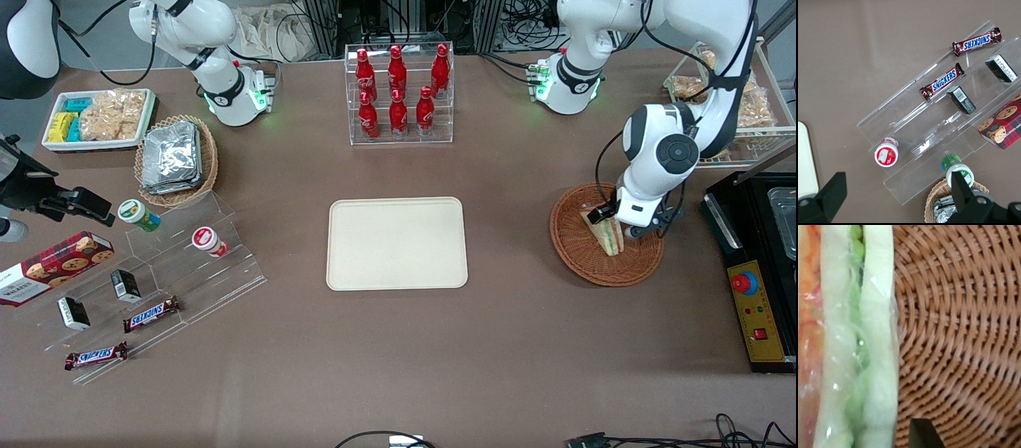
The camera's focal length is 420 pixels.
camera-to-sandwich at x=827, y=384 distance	13.6 cm
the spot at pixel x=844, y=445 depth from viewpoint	13.5 cm
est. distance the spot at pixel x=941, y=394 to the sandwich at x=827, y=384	10.5 cm
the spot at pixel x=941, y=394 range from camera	23.1 cm
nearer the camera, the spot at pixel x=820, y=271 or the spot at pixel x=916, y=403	the spot at pixel x=820, y=271
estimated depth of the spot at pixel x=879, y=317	15.3 cm
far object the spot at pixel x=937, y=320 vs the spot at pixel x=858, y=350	the spot at pixel x=937, y=320
